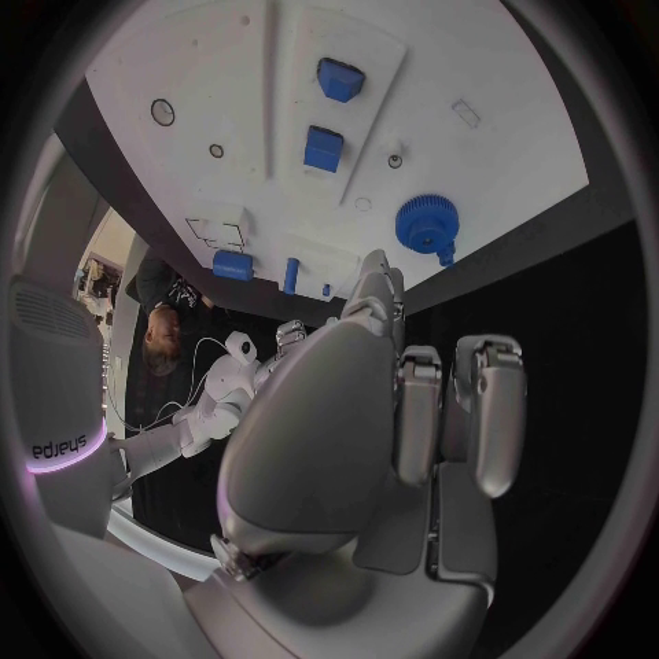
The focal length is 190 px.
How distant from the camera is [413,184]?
0.403 ft

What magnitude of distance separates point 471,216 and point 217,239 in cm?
28.4

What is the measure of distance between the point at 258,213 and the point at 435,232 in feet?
0.586

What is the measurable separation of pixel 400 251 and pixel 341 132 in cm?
14.0

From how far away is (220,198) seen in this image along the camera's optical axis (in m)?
0.156

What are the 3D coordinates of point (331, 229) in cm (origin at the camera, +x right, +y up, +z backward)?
(-0.1, 8.8, -19.2)

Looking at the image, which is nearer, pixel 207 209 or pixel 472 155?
pixel 472 155

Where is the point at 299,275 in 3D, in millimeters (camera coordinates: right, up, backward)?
(-50, 67, -274)

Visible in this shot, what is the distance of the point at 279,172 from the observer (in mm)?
131

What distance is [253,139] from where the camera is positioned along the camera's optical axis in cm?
9.7

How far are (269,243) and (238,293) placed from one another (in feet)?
0.966

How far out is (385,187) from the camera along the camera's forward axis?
0.132 metres

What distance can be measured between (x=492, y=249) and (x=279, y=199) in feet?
0.785

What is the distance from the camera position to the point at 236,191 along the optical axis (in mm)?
149

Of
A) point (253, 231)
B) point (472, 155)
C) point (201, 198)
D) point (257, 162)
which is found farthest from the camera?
point (253, 231)

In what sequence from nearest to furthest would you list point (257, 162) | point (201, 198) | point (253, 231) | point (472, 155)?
point (472, 155) → point (257, 162) → point (201, 198) → point (253, 231)

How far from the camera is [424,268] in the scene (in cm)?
22.4

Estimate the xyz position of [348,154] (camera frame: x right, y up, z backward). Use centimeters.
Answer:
(1.0, 9.6, -10.5)

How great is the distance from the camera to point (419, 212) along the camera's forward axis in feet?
0.436

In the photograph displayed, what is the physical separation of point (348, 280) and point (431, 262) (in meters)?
0.123

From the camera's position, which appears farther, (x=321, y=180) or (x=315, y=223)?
(x=315, y=223)

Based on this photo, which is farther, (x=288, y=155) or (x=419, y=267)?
(x=419, y=267)

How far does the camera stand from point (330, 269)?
0.814ft
